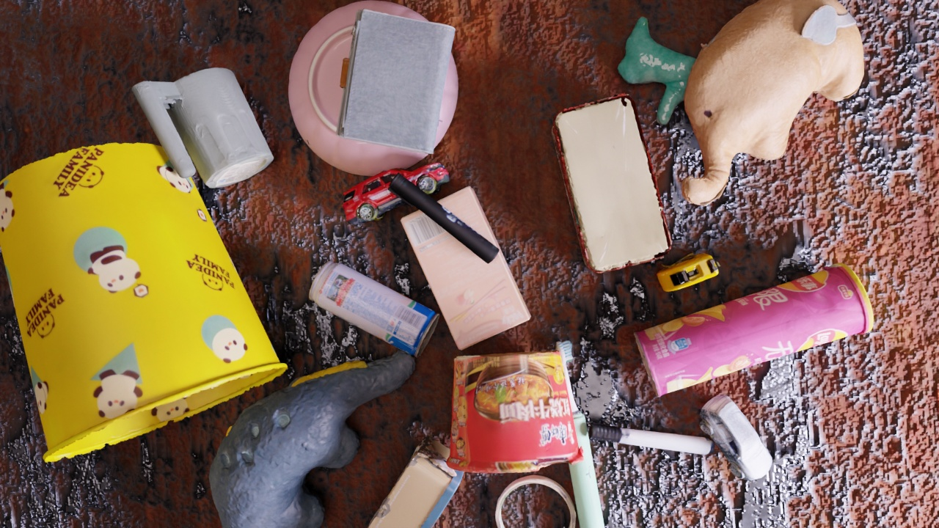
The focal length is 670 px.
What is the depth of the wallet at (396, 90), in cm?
68.6
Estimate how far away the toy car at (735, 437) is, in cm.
68.4
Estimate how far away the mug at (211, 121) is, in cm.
71.3
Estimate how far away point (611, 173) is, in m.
0.641
